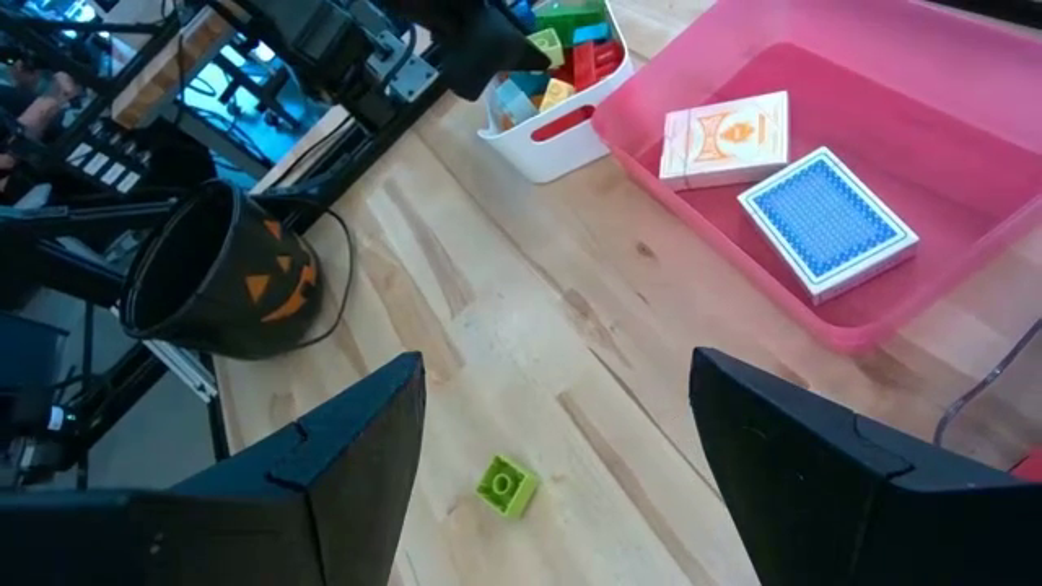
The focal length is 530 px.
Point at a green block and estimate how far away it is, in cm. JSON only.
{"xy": [508, 485], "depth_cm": 36.7}
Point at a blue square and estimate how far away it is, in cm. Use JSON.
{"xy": [816, 209], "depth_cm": 34.4}
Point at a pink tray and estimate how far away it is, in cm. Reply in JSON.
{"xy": [909, 80], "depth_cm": 36.6}
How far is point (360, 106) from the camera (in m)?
0.616
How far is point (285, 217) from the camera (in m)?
0.655
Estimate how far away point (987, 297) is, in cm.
29.7
